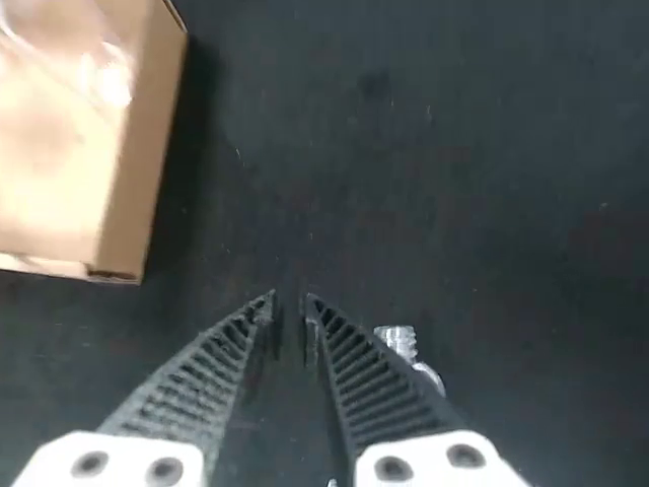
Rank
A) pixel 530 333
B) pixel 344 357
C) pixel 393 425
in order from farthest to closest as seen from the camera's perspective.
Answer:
pixel 530 333 > pixel 344 357 > pixel 393 425

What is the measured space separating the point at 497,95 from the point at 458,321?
0.119 meters

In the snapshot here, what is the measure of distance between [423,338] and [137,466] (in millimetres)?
178

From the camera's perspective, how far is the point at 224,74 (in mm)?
260

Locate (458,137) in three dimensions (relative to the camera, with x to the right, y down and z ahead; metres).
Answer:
(0.074, -0.053, 0.241)

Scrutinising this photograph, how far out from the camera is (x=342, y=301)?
23.8cm

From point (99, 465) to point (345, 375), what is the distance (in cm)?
5.0

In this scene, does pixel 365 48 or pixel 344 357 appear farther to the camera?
pixel 365 48

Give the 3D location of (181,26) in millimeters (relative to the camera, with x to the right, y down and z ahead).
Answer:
(-76, -117, 256)

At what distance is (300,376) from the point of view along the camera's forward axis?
236 millimetres

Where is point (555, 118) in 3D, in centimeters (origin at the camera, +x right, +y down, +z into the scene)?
(12.1, -6.2, 23.7)

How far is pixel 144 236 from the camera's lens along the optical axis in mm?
244

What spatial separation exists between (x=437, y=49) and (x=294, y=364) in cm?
18.4

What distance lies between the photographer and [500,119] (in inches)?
9.44

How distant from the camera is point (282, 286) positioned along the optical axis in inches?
9.56

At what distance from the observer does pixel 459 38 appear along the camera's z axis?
0.811ft

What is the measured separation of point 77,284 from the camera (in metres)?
0.257

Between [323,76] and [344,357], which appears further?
[323,76]

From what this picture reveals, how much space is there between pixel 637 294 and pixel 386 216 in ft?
0.412

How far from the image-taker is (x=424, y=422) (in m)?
0.087

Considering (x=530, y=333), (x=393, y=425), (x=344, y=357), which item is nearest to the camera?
(x=393, y=425)

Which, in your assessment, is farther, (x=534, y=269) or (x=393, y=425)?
(x=534, y=269)

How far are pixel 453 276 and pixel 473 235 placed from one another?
23 millimetres
